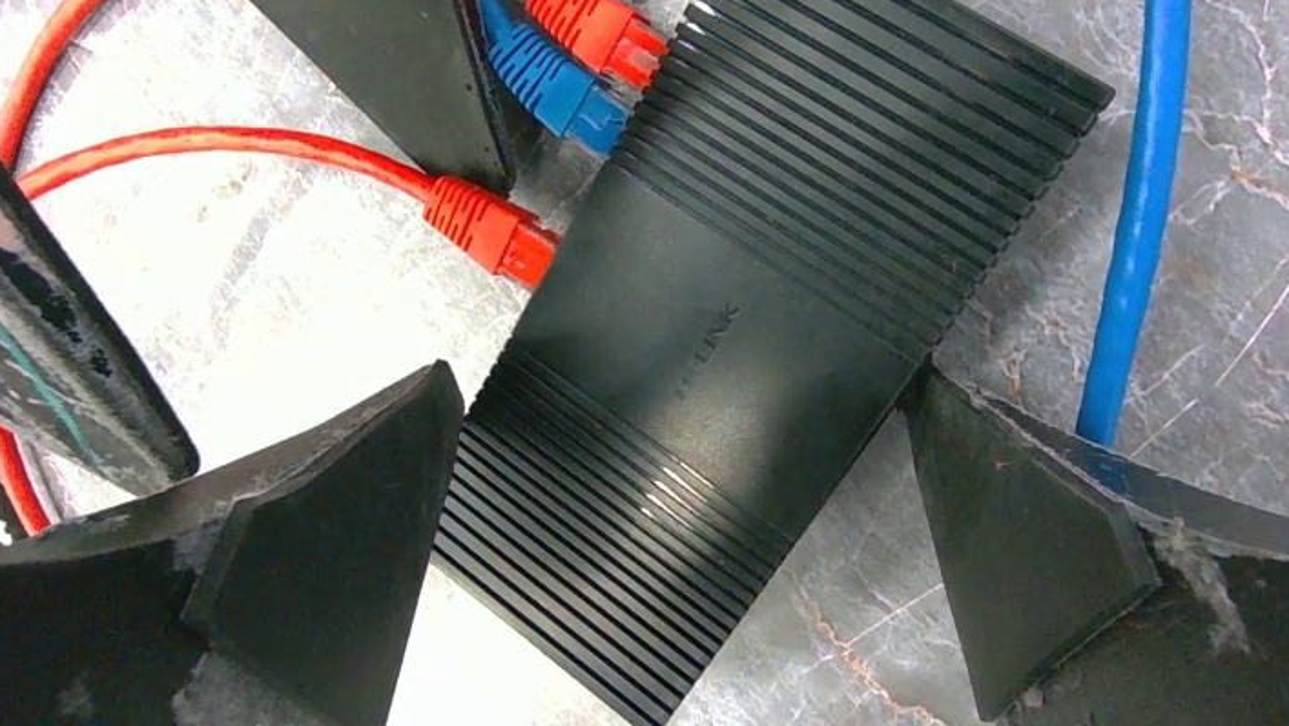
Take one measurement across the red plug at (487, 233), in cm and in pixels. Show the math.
Actual span ≈ 1.3 cm
Edge pixels: (474, 257), (505, 201)
Span in pixels = √((505 − 474)² + (257 − 201)²) = 64 px
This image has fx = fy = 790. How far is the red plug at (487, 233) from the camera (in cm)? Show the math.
Distance from the camera = focal length × actual span / span in pixels = 790 × 1.3 / 64 = 16.0 cm
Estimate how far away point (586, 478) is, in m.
0.147
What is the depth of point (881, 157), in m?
0.124
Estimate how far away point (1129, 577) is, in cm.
7.6
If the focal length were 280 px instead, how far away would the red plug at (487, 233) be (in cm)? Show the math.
Distance from the camera = focal length × actual span / span in pixels = 280 × 1.3 / 64 = 5.7 cm
